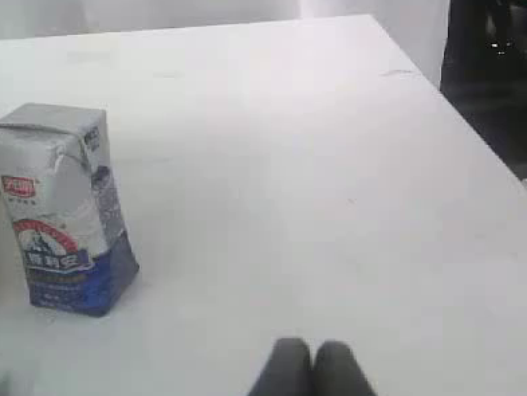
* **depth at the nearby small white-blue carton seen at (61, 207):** 12 inches.
